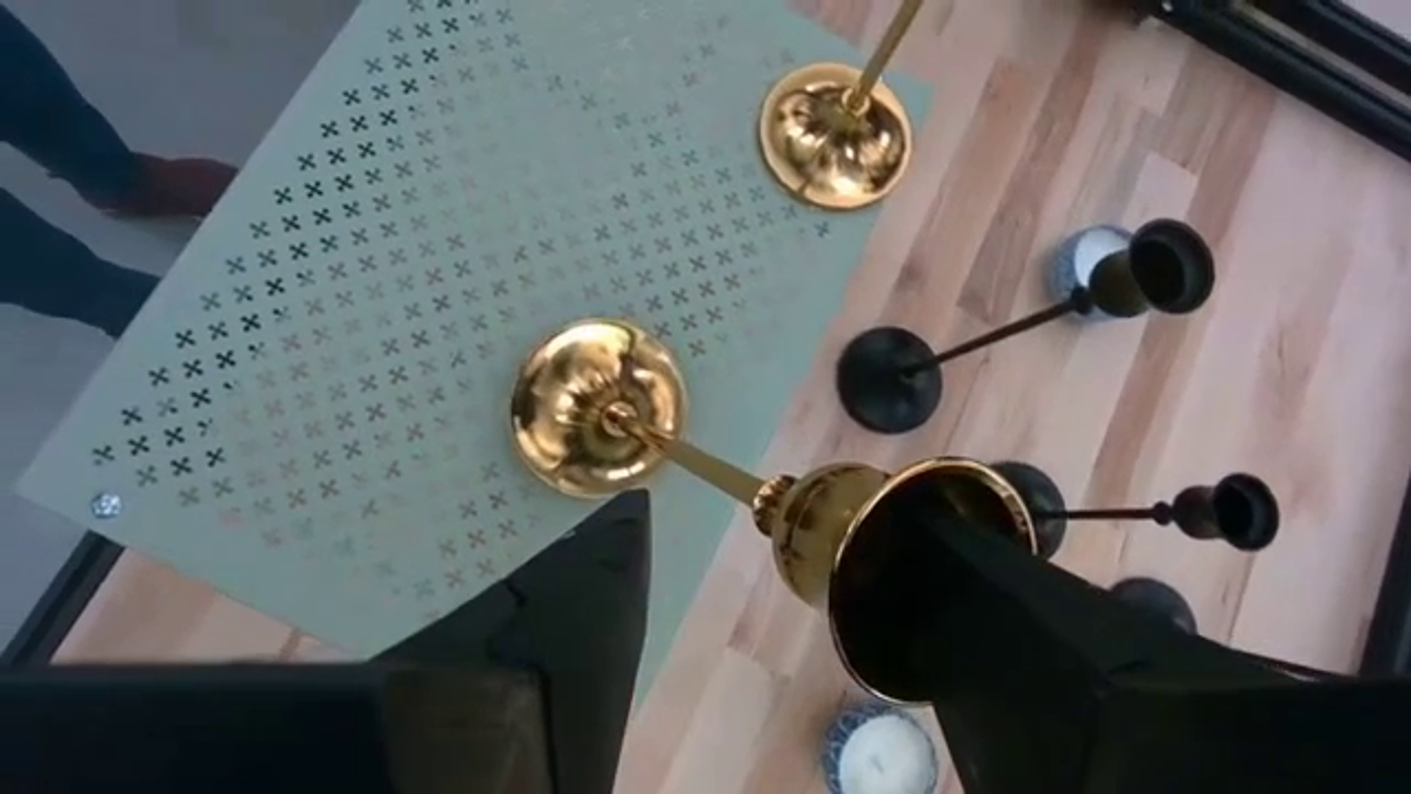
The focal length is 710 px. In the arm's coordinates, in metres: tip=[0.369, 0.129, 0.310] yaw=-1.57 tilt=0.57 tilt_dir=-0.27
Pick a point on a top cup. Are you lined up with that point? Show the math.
Top cup: pixel (896, 578)
Going straight down, the gripper lands at: (661, 529)
Gap right in the image ≈ 0.014 m
Gap up in the image ≈ -0.008 m
Image right, in the arm's axes = (cos(yaw), sin(yaw)) = (cos(-1.57), sin(-1.57)) = (0.001, -1.000)
Image up, in the arm's axes = (-sin(yaw), cos(yaw)) = (1.000, 0.001)
Move = gap right * image right + gap up * image up = 0.014 * (0.001, -1.000) + (-0.008) * (1.000, 0.001) = (-0.008, -0.014) m
Target = tip + move = (0.369, 0.129) + (-0.008, -0.014) = (0.361, 0.115) m
Length of the move = sqrt((-0.008)^2 + (-0.014)^2) = 0.016 m
Lined up (within 0.02 m)? 0.016 < 0.02, so yes
